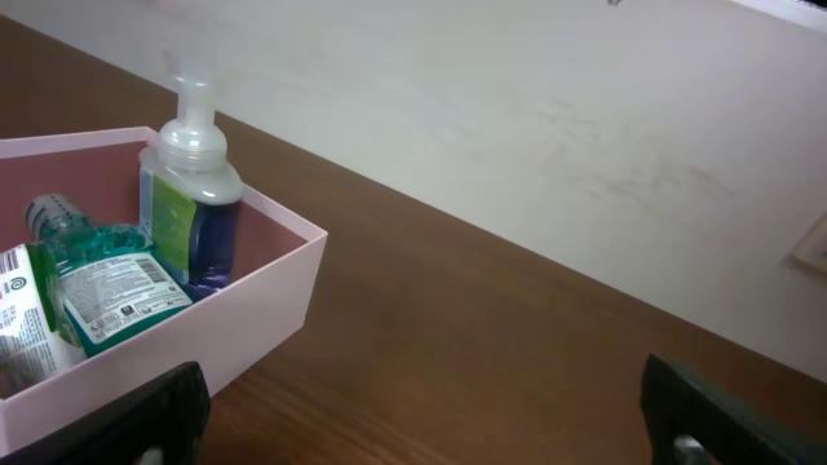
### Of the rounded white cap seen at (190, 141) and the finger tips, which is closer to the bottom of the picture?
the finger tips

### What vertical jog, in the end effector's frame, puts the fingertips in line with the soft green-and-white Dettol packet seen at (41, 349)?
down by 6.6 cm

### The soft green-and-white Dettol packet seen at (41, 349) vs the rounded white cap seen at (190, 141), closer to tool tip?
soft green-and-white Dettol packet

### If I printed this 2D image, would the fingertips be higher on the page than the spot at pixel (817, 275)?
no

